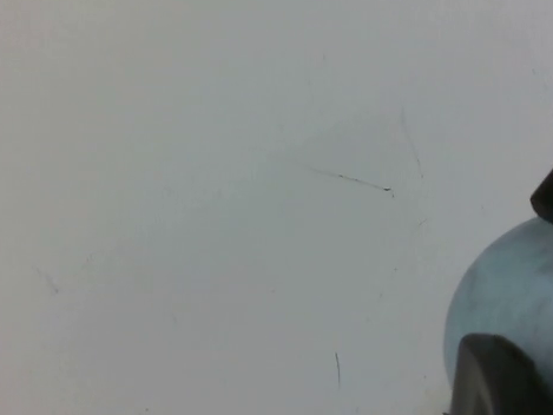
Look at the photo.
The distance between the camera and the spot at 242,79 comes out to 430 millimeters.
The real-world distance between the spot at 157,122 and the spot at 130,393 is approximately 159 millimeters.
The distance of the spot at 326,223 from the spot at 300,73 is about 92 millimeters.
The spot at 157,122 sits 422 millimeters from the camera.
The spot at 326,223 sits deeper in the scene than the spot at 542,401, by 339 millimeters.
